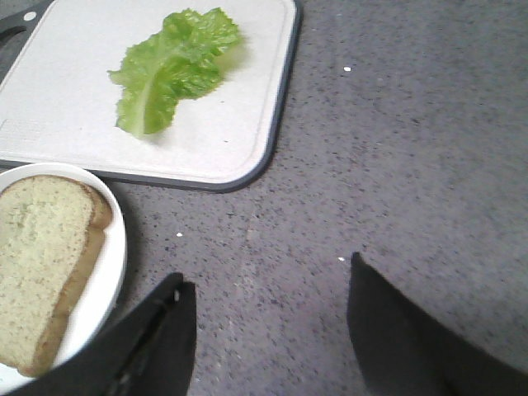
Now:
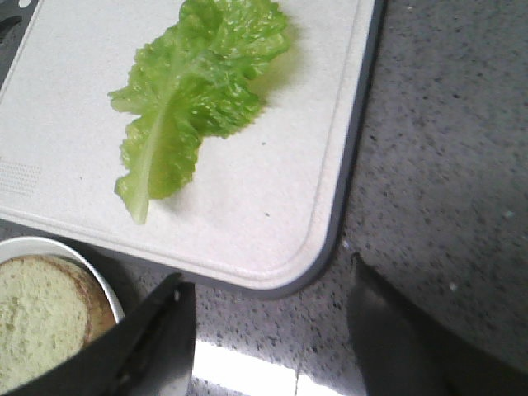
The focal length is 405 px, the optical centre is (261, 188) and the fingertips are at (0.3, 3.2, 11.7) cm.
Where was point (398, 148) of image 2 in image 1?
[308, 104]
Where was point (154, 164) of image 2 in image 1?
[146, 109]
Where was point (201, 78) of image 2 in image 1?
[180, 57]
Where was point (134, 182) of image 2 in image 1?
[131, 117]
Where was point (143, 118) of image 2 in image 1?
[135, 86]
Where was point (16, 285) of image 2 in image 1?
[27, 195]
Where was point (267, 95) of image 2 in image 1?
[224, 74]
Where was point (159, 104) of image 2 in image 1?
[148, 75]
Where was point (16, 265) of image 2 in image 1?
[28, 181]
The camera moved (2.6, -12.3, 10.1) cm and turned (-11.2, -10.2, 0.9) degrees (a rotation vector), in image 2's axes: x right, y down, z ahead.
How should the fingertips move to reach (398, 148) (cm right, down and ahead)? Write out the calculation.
Same point in image 1: (308, 104)
Lens distortion: small
With the camera's turn undone = (308, 104) rotated by (11.2, 10.2, -0.9) degrees = (387, 10)
Shift in y = 10 - 148 = -138 px
Pixels from centre = 10 - 188 = -178 px
Depth = (focal length * move down - pixels from centre * move ahead) / shift = (405 * (-12.3) - (-178) * 10.1) / (-138) = (-4981.5 - (-1797.8)) / (-138) = -3183.7 / (-138) = 23.1 cm
Right of the camera = (x - centre x) * depth / focal length = (398 - 261) * 23.1 / 405 = 7.8 cm
Down from the camera = (y - centre y) * depth / focal length = (148 - 188) * 23.1 / 405 = -2.3 cm
Offset = (right, down, depth) - fingertips = (7.8, -2.3, 23.1) - (0.3, 3.2, 11.7) = (7.5, -5.5, 11.4) cm
Would closing now pinch that exact spot? no
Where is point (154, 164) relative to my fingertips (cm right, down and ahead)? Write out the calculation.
Same point in image 1: (146, 109)
Lens distortion: small
With the camera's turn undone = (146, 109) rotated by (11.2, 10.2, -0.9) degrees = (215, 28)
Shift in y = 28 - 164 = -136 px
Pixels from centre = 28 - 188 = -160 px
Depth = (focal length * move down - pixels from centre * move ahead) / shift = (405 * (-12.3) - (-160) * 10.1) / (-136) = (-4981.5 - (-1616)) / (-136) = -3365.5 / (-136) = 24.7 cm
Right of the camera = (x - centre x) * depth / focal length = (154 - 261) * 24.7 / 405 = -6.5 cm
Down from the camera = (y - centre y) * depth / focal length = (164 - 188) * 24.7 / 405 = -1.5 cm
Offset = (right, down, depth) - fingertips = (-6.5, -1.5, 24.7) - (0.3, 3.2, 11.7) = (-6.8, -4.7, 13.0) cm
Would closing now pinch that exact spot? no
